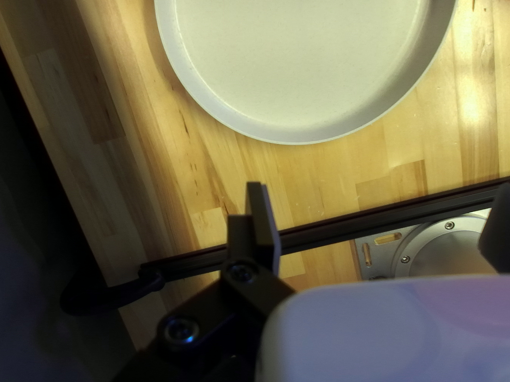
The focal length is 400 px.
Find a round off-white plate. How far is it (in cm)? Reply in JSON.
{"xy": [298, 60], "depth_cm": 36.1}
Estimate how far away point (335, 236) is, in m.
0.42
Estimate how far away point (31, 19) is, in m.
0.36
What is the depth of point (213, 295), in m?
0.10
